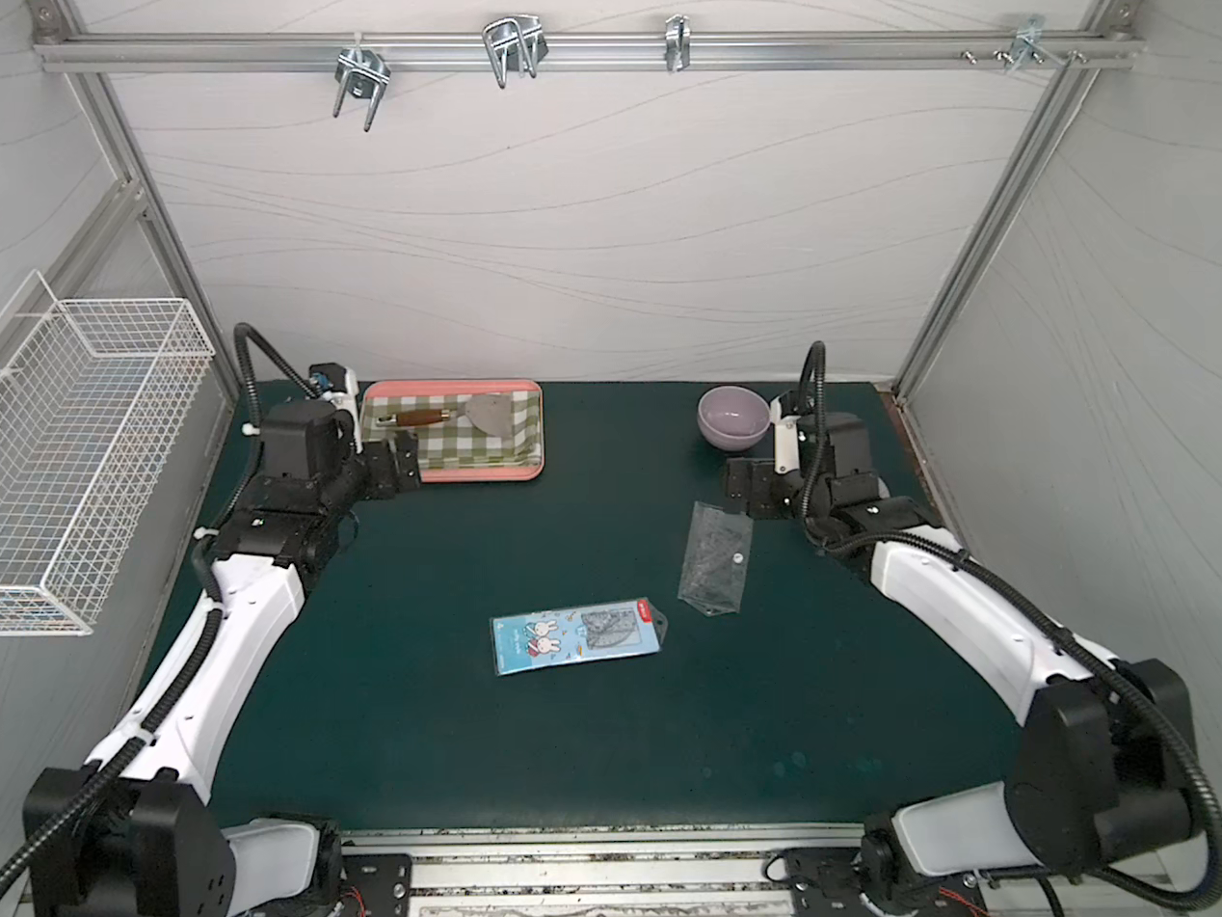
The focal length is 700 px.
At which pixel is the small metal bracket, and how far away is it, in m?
(677, 52), 0.794 m
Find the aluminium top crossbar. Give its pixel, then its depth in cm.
(52, 50), 78.1 cm
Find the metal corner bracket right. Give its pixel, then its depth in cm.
(1029, 33), 77.8 cm
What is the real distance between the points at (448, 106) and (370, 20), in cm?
12.6
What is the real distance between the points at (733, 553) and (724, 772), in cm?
30.3
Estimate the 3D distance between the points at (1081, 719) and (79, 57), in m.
1.117
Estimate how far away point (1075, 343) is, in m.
0.886
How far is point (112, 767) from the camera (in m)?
0.414
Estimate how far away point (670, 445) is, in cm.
119.1
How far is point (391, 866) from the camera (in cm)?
76.3
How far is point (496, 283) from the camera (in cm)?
111.3
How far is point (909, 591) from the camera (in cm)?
58.1
